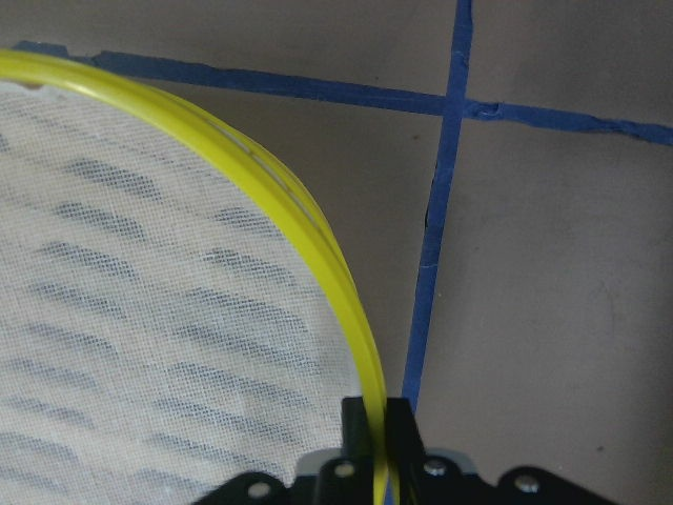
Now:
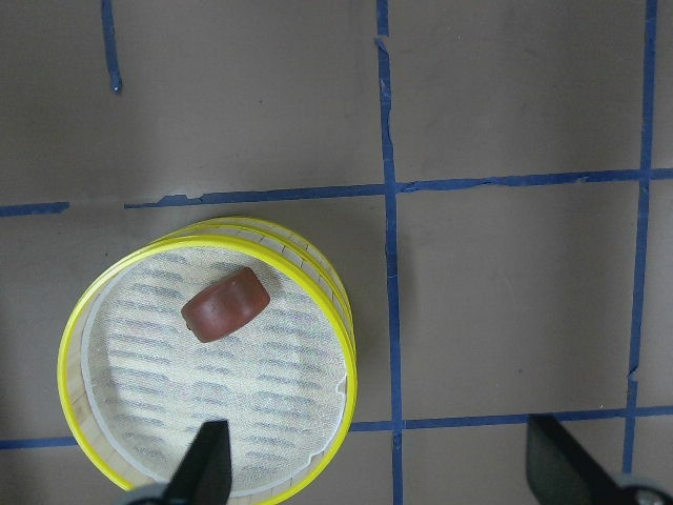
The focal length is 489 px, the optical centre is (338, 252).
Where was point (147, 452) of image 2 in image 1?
out of view
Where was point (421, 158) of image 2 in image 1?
[516, 62]
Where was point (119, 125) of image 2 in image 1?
out of view
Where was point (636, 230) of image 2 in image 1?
out of view
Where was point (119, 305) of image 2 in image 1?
out of view
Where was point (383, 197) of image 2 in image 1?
[439, 120]
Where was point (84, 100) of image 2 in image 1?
out of view
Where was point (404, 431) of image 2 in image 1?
out of view
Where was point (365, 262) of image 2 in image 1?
[387, 234]
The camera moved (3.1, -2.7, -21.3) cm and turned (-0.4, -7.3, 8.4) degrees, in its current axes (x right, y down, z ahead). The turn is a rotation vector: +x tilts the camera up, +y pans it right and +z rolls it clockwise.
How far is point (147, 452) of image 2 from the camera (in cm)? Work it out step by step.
Same point in image 1: out of view, so can't triangulate
Depth by eye ≈ 40.6 cm
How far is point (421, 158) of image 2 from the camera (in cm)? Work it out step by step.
Same point in image 1: (516, 62)
Lens distortion: small
Without the rotation = (516, 62) rotated by (0.4, 7.3, -8.4) degrees = (558, 18)
Parallax in y = 18 - 158 = -140 px
Pixels from centre = 18 - 252 = -234 px
Depth = (focal length * move down - pixels from centre * move ahead) / parallax = (489 * (-2.7) - (-234) * (-21.3)) / (-140) = (-1320.3 - 4984.2) / (-140) = -6304.5 / (-140) = 45.0 cm
